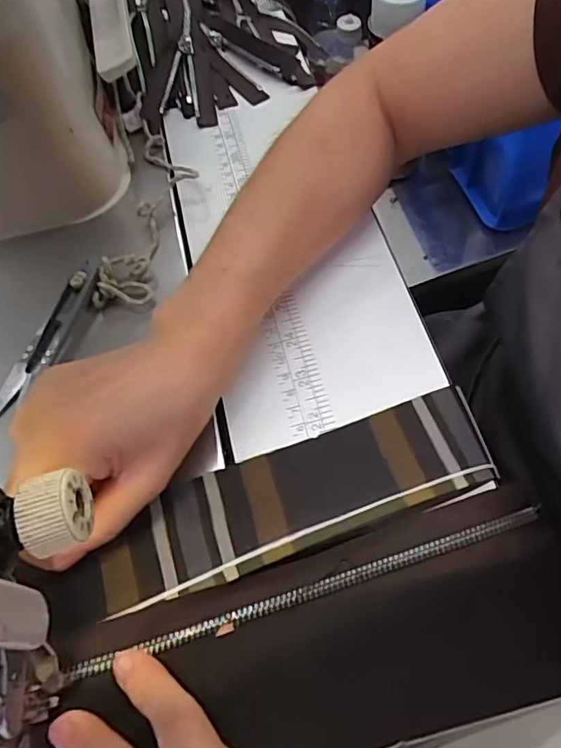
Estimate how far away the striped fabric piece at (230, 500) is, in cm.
25.1
